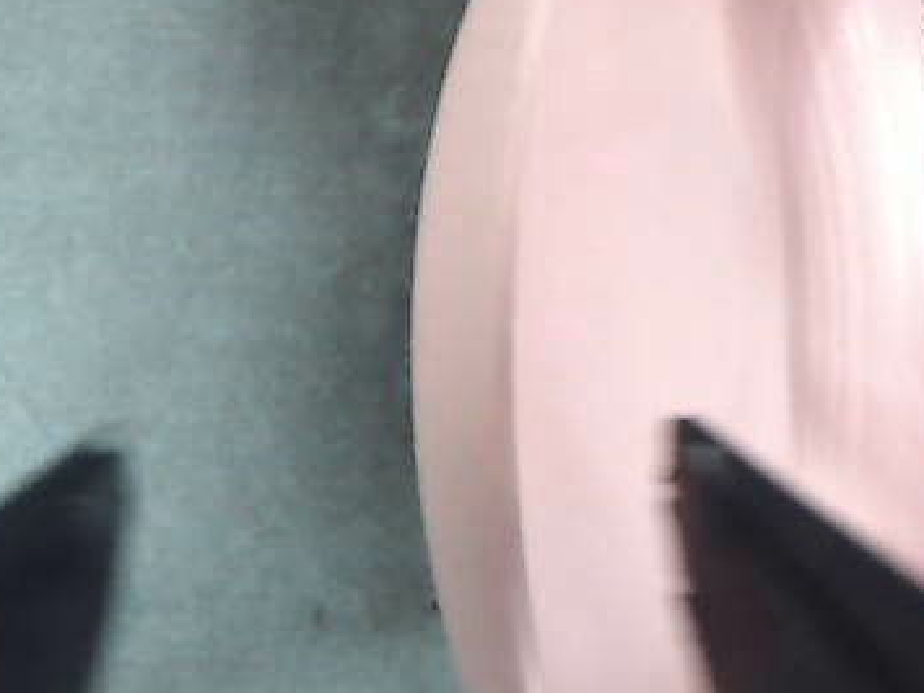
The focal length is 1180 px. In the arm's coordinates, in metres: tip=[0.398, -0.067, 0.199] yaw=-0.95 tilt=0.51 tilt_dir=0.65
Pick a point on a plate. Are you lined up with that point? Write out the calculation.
Plate: pixel (686, 211)
Where the gripper would land: (409, 447)
Offset right in the picture: about 0.055 m
Offset up in the picture: about 0.039 m
Picture right, in the arm's axes = (cos(yaw), sin(yaw)) = (cos(-0.95), sin(-0.95)) = (0.582, -0.813)
Picture up, in the arm's axes = (-sin(yaw), cos(yaw)) = (0.813, 0.582)
Move = offset right * picture right + offset up * picture up = 0.055 * (0.582, -0.813) + 0.039 * (0.813, 0.582) = (0.064, -0.022) m
New position = tip + move = (0.398, -0.067) + (0.064, -0.022) = (0.462, -0.089) m
Length of the move = sqrt(0.064^2 + (-0.022)^2) = 0.068 m
Lined up (within 0.02 m)? 0.068 >= 0.02, so no
